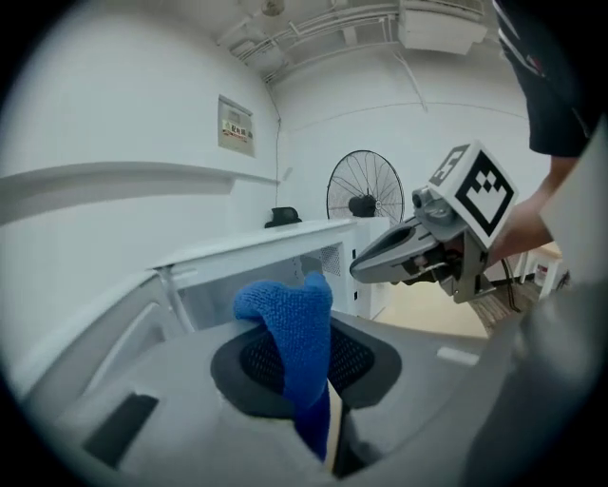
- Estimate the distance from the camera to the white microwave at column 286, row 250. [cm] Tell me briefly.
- Depth: 21.4 centimeters.
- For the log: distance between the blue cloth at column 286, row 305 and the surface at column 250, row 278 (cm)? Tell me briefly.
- Approximately 43.3 centimeters.
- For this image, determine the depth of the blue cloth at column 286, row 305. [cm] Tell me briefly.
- About 5.9 centimeters from the camera.
